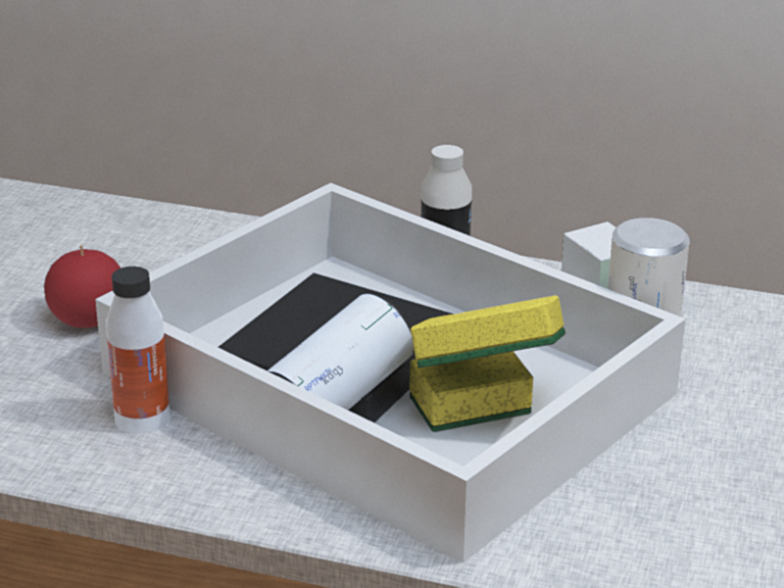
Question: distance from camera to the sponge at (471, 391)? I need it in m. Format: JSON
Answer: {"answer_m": 1.33}

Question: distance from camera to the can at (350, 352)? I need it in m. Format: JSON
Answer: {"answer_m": 1.31}

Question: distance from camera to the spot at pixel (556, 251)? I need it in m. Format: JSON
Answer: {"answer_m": 1.98}

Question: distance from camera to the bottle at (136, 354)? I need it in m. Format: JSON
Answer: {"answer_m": 1.30}

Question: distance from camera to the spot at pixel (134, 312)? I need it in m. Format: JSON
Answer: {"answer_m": 1.29}

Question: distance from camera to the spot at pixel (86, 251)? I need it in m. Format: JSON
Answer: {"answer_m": 1.48}

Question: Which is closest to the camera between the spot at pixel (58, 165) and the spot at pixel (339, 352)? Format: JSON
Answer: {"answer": "spot at pixel (339, 352)"}

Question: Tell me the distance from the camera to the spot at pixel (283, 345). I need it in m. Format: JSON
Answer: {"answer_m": 1.40}

